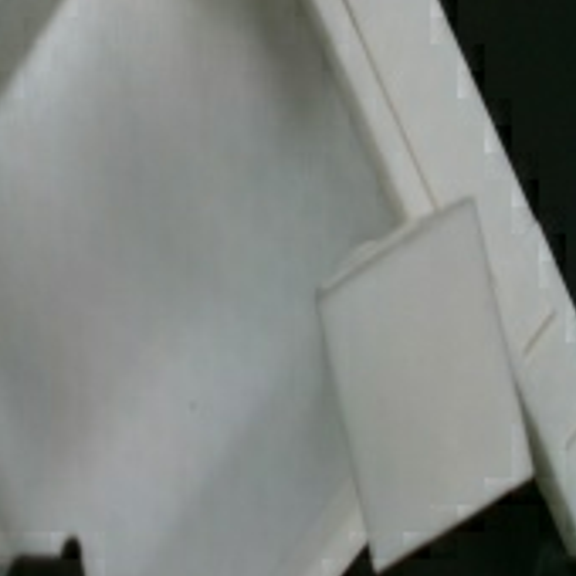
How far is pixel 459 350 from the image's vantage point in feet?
0.328

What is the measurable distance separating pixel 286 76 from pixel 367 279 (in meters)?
0.099

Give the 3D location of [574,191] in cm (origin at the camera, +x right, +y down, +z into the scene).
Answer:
(9.7, -1.8, 18.6)

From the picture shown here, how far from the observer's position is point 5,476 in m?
0.197

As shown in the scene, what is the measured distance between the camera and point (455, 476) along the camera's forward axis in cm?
10.0

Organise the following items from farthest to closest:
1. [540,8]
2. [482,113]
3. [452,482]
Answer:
[540,8]
[482,113]
[452,482]

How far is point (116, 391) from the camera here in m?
0.195

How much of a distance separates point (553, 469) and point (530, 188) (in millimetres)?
55

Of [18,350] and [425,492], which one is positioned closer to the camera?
[425,492]

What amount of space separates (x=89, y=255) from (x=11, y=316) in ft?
0.106

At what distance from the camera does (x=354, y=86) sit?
0.163 metres

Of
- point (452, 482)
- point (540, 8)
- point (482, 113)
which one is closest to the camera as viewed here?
point (452, 482)

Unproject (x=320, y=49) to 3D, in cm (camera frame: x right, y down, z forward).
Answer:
(1.1, -4.7, 18.8)

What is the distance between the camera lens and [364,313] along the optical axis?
0.331 feet

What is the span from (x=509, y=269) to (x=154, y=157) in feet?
0.395

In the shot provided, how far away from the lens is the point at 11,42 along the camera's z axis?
19.3cm

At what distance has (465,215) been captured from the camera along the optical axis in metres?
0.100

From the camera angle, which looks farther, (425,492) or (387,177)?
(387,177)

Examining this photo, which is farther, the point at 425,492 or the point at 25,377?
the point at 25,377

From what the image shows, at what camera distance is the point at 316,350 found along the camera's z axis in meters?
0.191

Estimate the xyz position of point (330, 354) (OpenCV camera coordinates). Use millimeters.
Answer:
(8, 7, 102)

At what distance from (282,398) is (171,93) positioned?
0.241 feet
